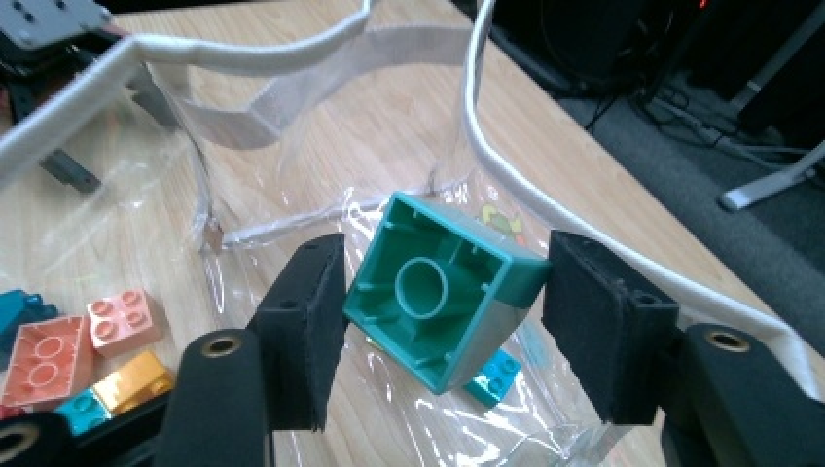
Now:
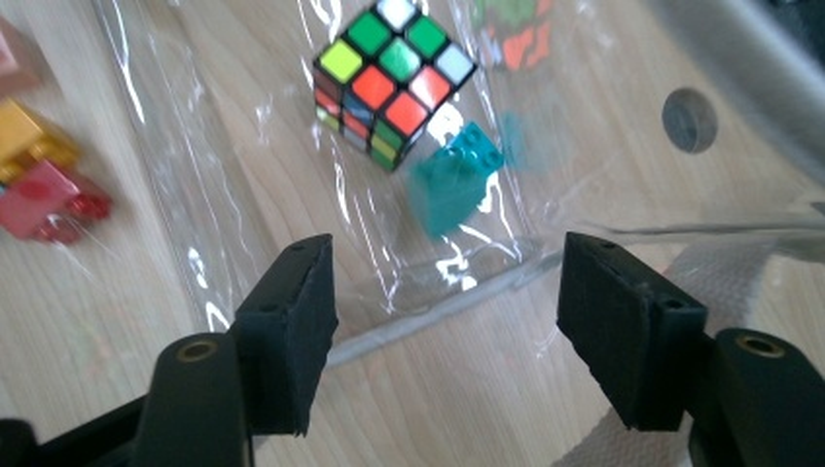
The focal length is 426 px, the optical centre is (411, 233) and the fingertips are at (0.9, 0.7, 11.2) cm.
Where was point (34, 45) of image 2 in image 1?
[162, 310]
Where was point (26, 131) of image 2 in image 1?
[151, 373]
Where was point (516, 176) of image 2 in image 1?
[539, 373]
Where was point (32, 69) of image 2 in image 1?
[159, 327]
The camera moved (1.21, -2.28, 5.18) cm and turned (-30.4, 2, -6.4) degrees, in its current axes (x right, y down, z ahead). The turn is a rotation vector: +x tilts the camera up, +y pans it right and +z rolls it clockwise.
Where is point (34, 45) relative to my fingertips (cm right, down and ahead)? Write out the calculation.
Same point in image 1: (162, 310)
Lens distortion: small
Without the rotation = (162, 310) rotated by (30.4, -2, 6.4) degrees = (129, 43)
Shift in x = 129 - 34 = 95 px
Pixels from centre = 129 - 411 = -282 px
Depth = (focal length * move right - pixels from centre * move ahead) / shift = (426 * 1.21 - (-282) * 5.18) / 95 = (515.46 - (-1460.76)) / 95 = 1976.22 / 95 = 20.8 cm
Right of the camera ~ -18.6 cm
Down from the camera ~ -9.3 cm
Offset = (right, down, depth) - fingertips = (-18.6, -9.3, 20.8) - (0.9, 0.7, 11.2) = (-19.5, -10.0, 9.6) cm
Would the fingertips close on that exact spot? no
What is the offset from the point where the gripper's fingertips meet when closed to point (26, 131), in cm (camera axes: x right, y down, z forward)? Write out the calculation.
Same point in image 1: (151, 373)
Lens distortion: small
Without the rotation = (151, 373) rotated by (30.4, -2, 6.4) degrees = (132, 110)
Shift in x = 132 - 26 = 106 px
Pixels from centre = 132 - 411 = -279 px
Depth = (focal length * move right - pixels from centre * move ahead) / shift = (426 * 1.21 - (-279) * 5.18) / 106 = (515.46 - (-1445.22)) / 106 = 1960.68 / 106 = 18.5 cm
Right of the camera ~ -16.9 cm
Down from the camera ~ -4.5 cm
Offset = (right, down, depth) - fingertips = (-16.9, -4.5, 18.5) - (0.9, 0.7, 11.2) = (-17.8, -5.2, 7.3) cm
Would the fingertips close on that exact spot? no
